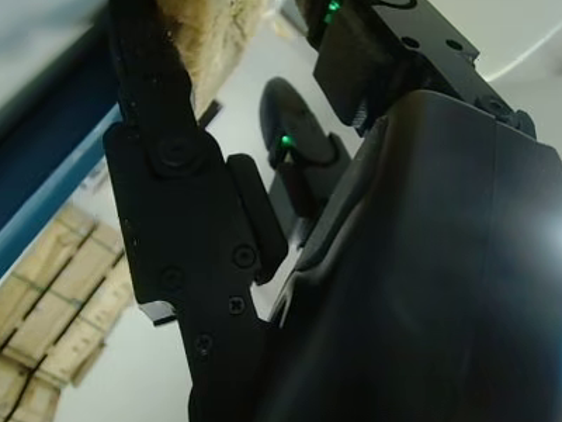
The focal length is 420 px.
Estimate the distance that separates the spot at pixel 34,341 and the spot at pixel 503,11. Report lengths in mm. About 2873 millimeters
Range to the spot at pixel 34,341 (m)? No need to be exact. About 2.49 meters
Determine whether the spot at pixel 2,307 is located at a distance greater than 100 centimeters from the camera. Yes
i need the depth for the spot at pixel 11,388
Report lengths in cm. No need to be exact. About 242 centimeters
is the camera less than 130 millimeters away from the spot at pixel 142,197 Yes
